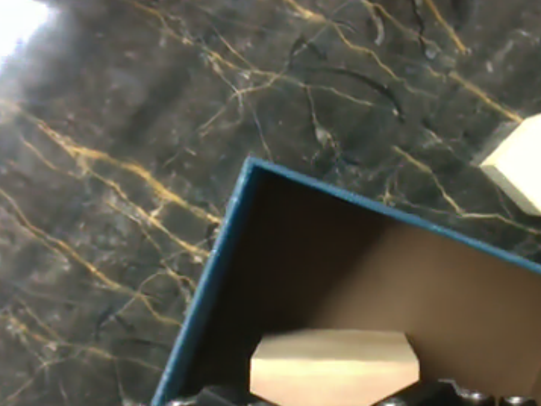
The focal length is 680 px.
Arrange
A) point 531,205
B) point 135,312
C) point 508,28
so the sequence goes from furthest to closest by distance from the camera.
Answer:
point 135,312 → point 508,28 → point 531,205

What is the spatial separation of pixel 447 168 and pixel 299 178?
0.090m

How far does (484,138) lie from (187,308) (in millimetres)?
151

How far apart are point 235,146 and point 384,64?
7.4 centimetres

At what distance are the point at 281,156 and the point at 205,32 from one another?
0.207 feet

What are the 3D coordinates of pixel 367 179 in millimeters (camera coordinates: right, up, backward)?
(43, 10, -298)

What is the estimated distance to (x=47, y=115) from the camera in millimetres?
311

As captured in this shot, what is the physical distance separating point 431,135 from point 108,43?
0.146 m

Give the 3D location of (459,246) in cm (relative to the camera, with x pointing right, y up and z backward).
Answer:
(8.2, -1.9, -29.1)

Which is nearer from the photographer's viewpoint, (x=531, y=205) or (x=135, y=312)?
(x=531, y=205)

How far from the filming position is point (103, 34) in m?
0.307

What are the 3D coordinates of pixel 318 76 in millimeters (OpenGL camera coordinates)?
(21, 55, -299)

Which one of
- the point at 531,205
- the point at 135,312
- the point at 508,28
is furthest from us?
the point at 135,312

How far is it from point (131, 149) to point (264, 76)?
67 millimetres

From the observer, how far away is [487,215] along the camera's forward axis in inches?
11.53

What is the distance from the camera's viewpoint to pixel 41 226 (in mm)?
313

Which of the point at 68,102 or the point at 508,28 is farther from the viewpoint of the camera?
the point at 68,102

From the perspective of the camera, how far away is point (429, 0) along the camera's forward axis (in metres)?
0.293

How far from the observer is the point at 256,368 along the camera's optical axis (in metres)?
0.244

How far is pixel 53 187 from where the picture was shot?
31.2 centimetres

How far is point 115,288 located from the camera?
0.310 meters

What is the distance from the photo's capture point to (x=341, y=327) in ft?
0.976
